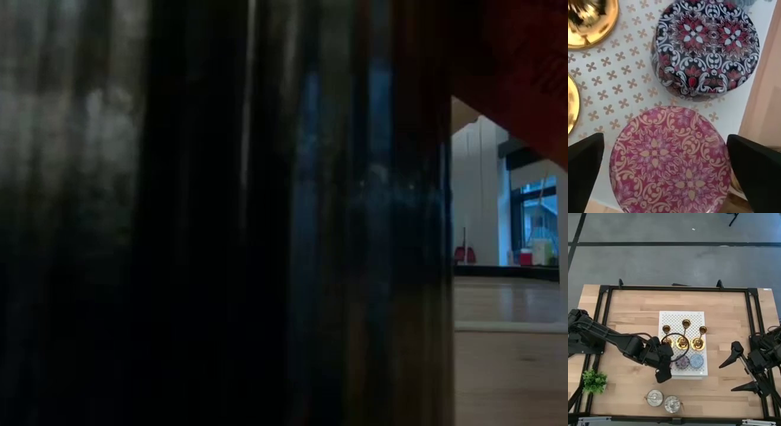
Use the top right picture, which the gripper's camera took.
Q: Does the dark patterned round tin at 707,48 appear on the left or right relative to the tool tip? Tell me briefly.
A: Right!
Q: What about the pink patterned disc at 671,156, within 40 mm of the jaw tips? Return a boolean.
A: true
